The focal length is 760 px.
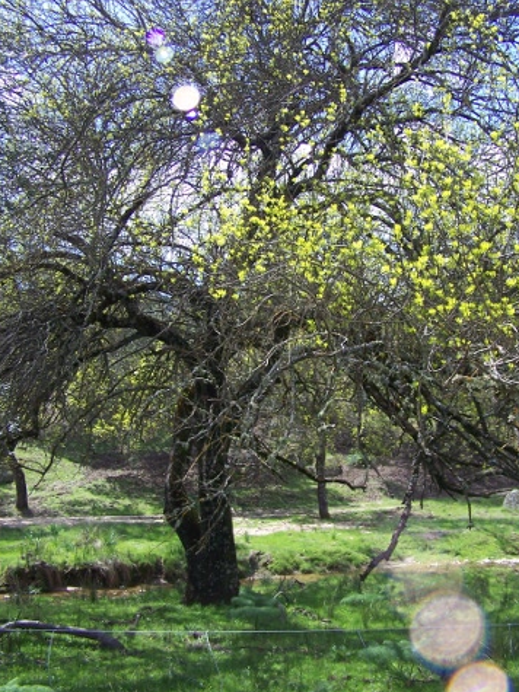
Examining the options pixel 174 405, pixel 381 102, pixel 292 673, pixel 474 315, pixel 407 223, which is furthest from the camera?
pixel 174 405

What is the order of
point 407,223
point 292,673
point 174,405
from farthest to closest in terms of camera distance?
point 174,405 > point 292,673 > point 407,223

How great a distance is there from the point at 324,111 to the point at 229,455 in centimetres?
472

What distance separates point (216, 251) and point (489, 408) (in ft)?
11.6

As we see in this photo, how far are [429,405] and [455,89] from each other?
4.81 metres

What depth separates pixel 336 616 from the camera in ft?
36.9

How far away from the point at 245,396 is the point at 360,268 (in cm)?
264

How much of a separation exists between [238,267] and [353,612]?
6.02 meters

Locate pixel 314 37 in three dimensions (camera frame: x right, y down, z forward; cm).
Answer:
(74, -415, 1016)

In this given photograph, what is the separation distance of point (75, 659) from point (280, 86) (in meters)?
7.56

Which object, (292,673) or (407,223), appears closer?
(407,223)

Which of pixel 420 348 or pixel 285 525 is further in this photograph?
pixel 285 525

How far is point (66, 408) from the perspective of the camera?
10586mm

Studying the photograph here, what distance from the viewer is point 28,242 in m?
9.45

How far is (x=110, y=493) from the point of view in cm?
3004

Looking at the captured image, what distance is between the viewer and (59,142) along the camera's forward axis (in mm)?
9775

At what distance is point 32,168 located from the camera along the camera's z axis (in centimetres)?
955

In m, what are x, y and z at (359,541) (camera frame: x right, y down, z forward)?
(2.64, 5.16, 19.91)

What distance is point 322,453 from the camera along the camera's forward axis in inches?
461

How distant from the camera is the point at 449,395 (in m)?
6.72

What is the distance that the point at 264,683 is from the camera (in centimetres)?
826

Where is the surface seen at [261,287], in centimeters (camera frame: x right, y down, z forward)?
(3, -62, 802)

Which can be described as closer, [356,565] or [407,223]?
[407,223]
